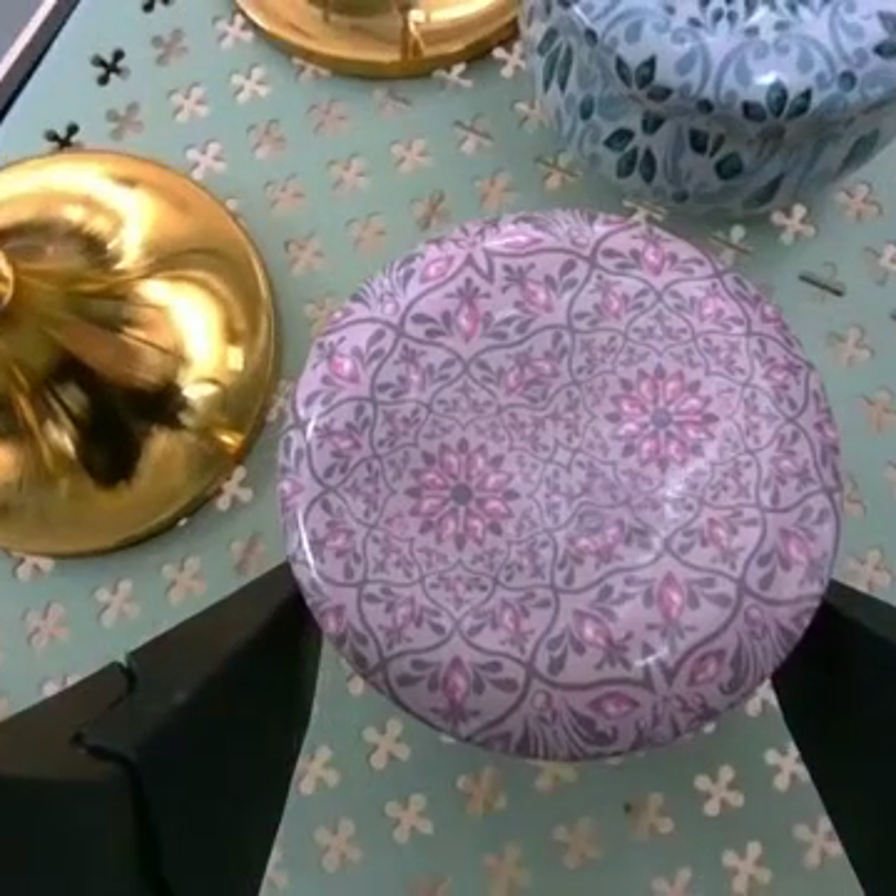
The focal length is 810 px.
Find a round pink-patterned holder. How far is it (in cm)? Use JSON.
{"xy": [561, 481], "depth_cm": 8.0}
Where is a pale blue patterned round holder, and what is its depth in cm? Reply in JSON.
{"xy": [723, 100], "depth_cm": 9.7}
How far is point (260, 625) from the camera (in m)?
0.08
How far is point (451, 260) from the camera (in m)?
0.08
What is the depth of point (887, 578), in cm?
13.0
